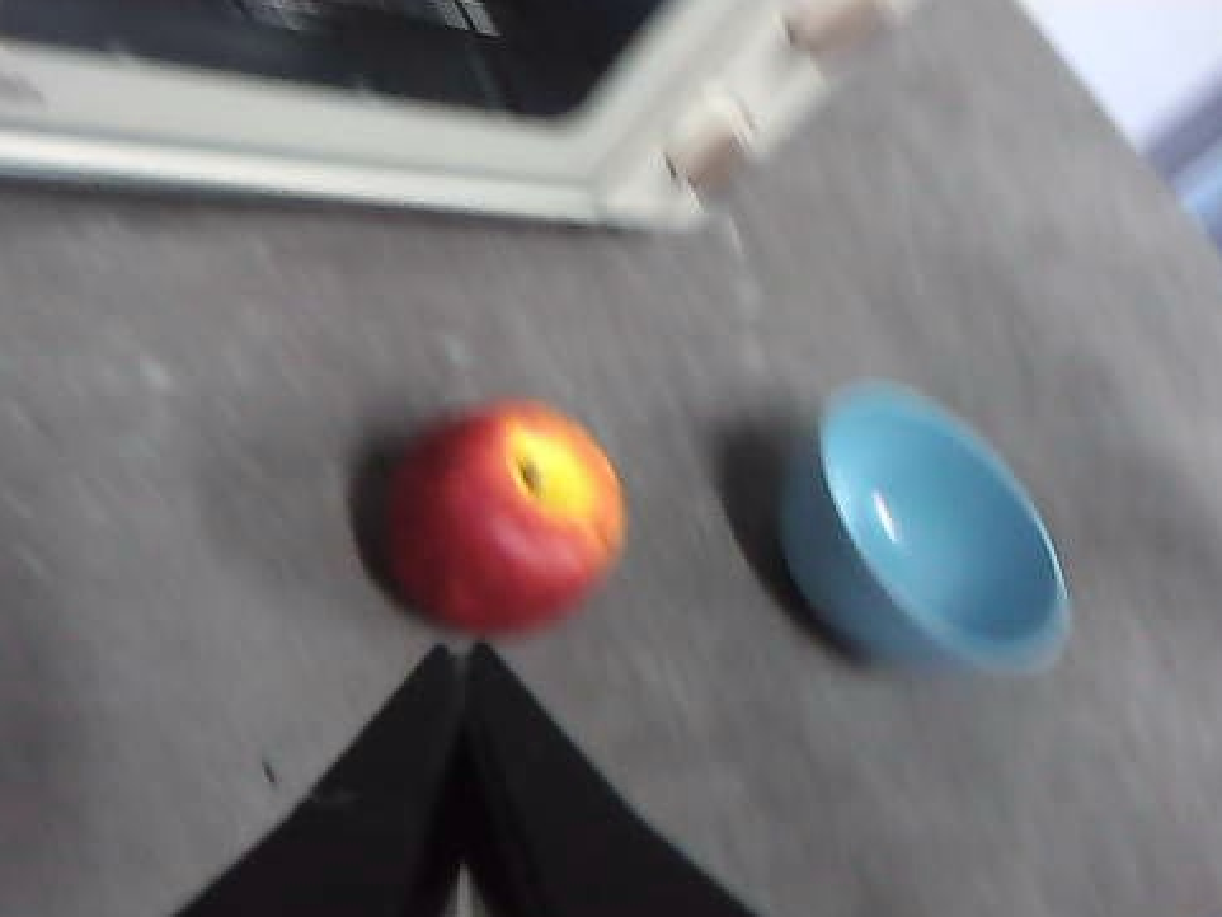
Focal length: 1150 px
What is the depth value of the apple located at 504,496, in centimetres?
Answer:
34.8
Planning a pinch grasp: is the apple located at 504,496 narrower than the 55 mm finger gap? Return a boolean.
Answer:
false
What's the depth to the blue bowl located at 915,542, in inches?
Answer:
20.1
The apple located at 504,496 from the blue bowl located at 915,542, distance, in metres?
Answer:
0.249
